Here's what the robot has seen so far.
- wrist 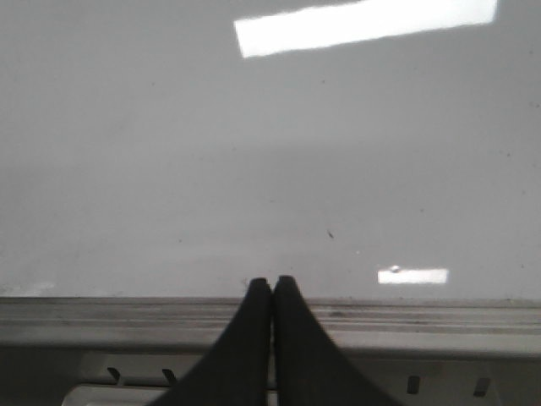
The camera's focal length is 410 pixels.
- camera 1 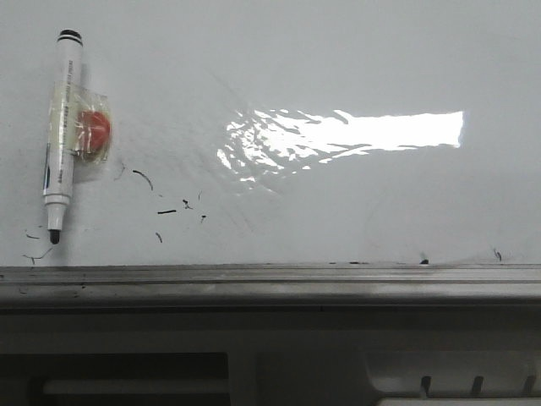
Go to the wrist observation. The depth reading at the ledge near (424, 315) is 6.2 inches.
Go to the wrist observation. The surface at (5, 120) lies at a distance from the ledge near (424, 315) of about 7.7 inches.
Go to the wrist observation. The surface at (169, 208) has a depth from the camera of 6.9 inches.
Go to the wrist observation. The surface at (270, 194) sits 6.8 inches from the camera.
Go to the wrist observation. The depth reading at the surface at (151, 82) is 7.1 inches.
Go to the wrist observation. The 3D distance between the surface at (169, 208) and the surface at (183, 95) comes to 1.9 inches.
